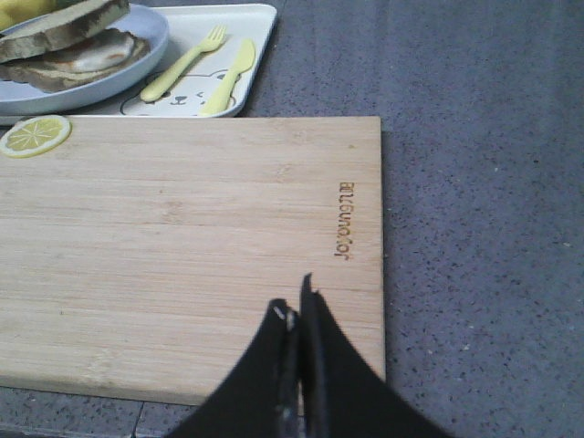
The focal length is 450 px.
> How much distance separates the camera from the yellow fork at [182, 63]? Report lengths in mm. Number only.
487
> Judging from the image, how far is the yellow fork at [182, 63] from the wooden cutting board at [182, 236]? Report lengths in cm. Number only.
26.6
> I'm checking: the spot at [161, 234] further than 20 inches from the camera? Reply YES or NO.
NO
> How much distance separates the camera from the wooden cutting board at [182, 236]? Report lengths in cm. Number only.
29.2
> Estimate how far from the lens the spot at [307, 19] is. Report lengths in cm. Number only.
57.5
